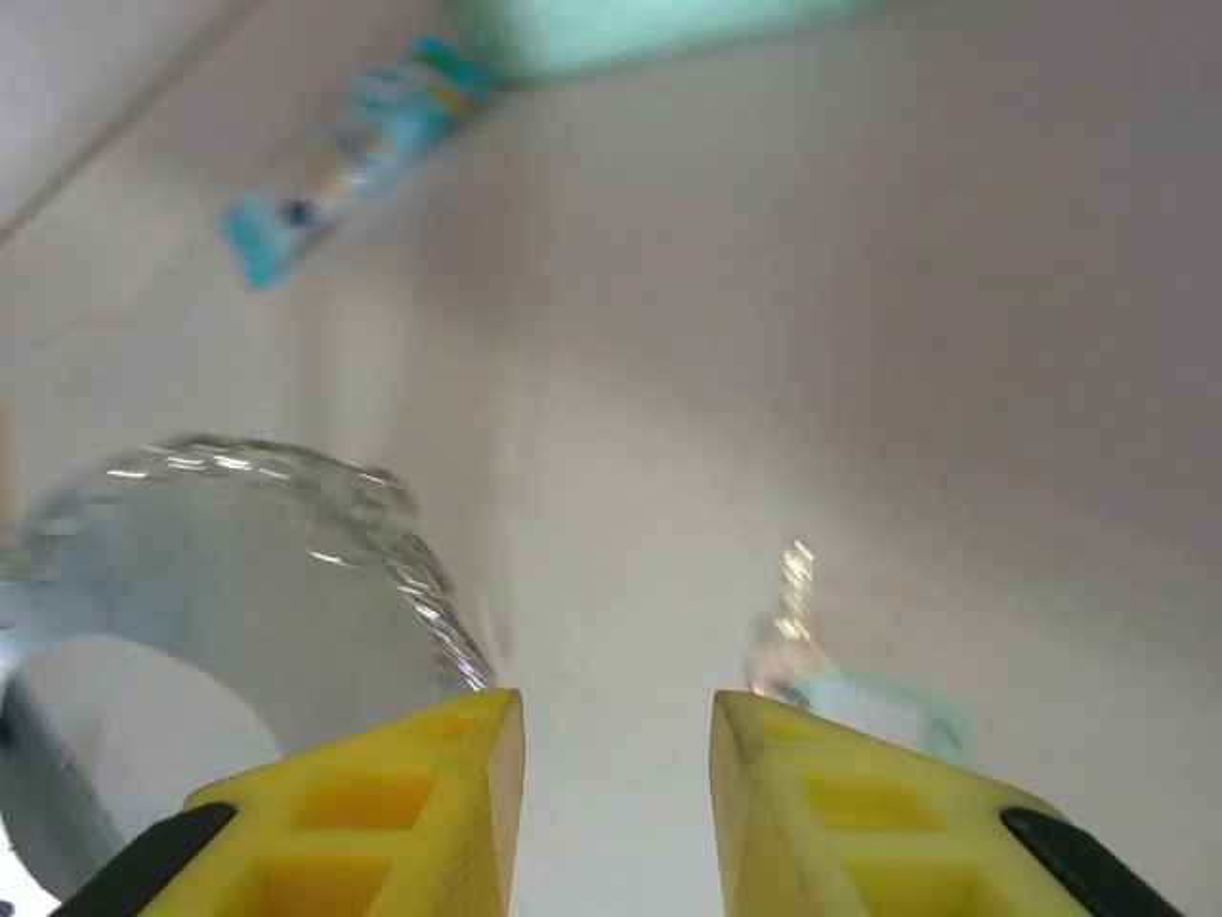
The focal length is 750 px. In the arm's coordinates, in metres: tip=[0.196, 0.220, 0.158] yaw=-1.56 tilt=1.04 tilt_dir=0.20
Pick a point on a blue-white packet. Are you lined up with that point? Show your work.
Blue-white packet: at (417, 100)
Spot straight below the gripper: (768, 829)
Gap right in the image ≈ -0.155 m
Gap up in the image ≈ 0.369 m
Image right, in the arm's axes = (cos(yaw), sin(yaw)) = (cos(-1.56), sin(-1.56)) = (0.011, -1.000)
Image up, in the arm's axes = (-sin(yaw), cos(yaw)) = (1.000, 0.011)
Move = gap right * image right + gap up * image up = -0.155 * (0.011, -1.000) + 0.369 * (1.000, 0.011) = (0.367, 0.159) m
New position = tip + move = (0.196, 0.220) + (0.367, 0.159) = (0.563, 0.379) m
Length of the move = sqrt(0.367^2 + 0.159^2) = 0.400 m
Lined up (within 0.02 m)? 0.400 >= 0.02, so no
